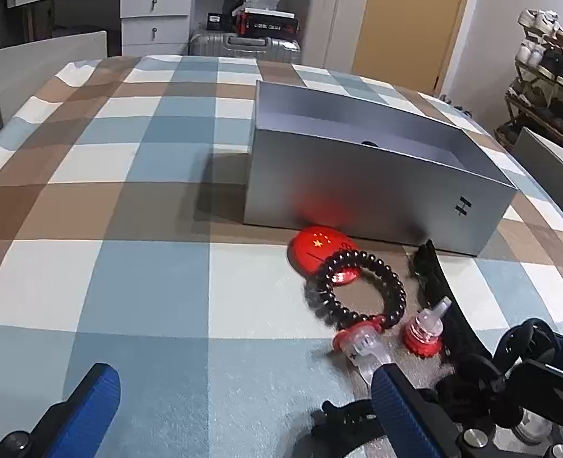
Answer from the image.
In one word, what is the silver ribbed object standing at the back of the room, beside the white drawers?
Suitcase
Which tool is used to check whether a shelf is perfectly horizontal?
A spirit level
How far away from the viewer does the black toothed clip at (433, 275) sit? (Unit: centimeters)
approximately 19.4 cm
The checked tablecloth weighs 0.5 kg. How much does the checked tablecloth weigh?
0.5 kg
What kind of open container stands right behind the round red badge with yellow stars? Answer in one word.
Box
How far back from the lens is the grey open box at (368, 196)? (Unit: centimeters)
approximately 20.2 cm
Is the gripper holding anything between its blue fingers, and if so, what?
No, nothing
